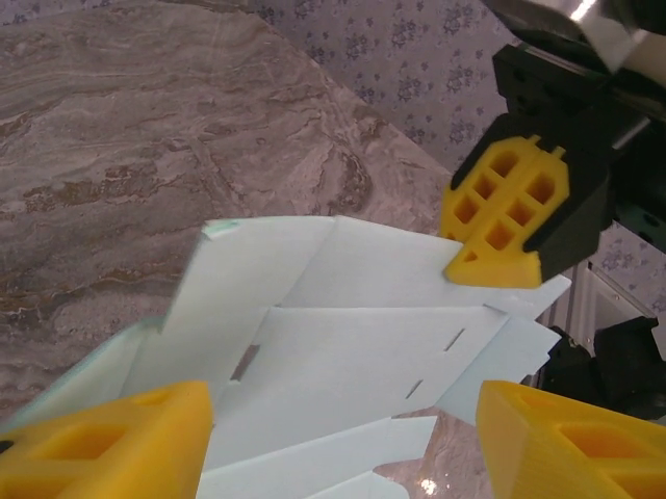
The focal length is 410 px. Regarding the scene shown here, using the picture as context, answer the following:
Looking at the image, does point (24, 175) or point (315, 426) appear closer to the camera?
point (315, 426)

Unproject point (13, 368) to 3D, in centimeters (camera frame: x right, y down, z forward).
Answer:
(-22.9, 8.4, 28.5)

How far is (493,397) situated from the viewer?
0.084 meters

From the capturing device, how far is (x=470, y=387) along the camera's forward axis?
28.2 cm

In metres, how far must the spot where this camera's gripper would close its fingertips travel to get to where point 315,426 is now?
0.127

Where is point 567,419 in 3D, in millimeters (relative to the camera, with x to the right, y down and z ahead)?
(40, 29, 70)

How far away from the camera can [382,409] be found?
0.243m

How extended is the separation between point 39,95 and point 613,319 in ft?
2.739

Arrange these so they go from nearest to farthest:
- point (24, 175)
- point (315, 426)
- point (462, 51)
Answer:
point (315, 426)
point (24, 175)
point (462, 51)

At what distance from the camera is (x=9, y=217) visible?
336mm

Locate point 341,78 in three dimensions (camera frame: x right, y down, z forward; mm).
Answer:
(7, -313, 741)

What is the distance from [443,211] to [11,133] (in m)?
0.412

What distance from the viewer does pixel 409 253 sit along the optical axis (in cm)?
15.2

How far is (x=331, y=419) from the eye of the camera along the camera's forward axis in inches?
8.35

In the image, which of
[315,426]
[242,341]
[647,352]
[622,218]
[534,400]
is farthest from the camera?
[647,352]

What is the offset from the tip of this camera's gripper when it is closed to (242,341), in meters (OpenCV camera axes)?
(-0.031, -0.006, 0.037)

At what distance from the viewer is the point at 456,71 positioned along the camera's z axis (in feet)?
2.102

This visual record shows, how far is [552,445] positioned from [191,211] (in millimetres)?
406

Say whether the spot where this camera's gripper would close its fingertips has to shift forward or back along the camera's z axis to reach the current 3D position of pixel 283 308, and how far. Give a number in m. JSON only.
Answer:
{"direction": "forward", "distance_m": 0.039}

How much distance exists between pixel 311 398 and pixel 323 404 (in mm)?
13

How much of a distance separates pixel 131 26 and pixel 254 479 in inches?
22.28

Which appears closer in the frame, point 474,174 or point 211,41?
point 474,174

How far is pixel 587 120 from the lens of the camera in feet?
0.485

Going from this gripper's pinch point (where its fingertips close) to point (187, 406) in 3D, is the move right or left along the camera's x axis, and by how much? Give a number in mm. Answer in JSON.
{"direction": "left", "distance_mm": 31}

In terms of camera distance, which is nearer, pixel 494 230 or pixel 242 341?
pixel 242 341

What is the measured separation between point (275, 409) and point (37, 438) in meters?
0.117

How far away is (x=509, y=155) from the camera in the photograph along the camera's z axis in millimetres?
166
